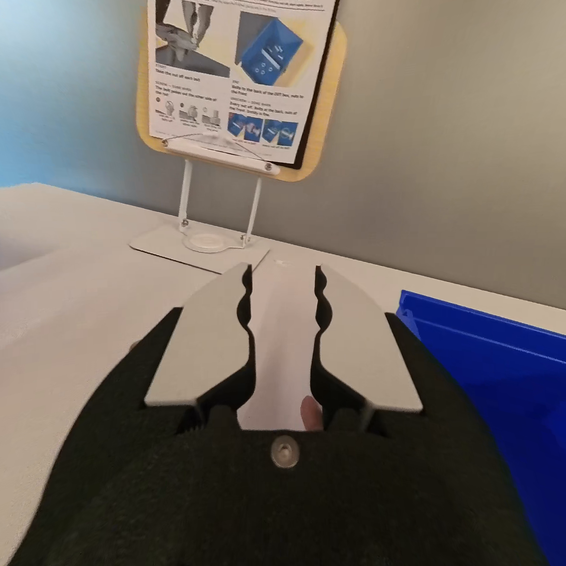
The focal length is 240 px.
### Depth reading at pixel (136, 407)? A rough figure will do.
Somewhere near 6 cm.

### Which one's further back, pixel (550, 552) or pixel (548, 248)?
I think pixel (548, 248).

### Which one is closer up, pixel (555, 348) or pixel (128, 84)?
Pixel (555, 348) is closer.

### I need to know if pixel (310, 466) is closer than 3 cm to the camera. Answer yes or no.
No.

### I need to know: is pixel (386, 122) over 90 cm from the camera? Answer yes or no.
No.

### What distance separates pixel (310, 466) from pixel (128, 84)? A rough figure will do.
The distance is about 66 cm.

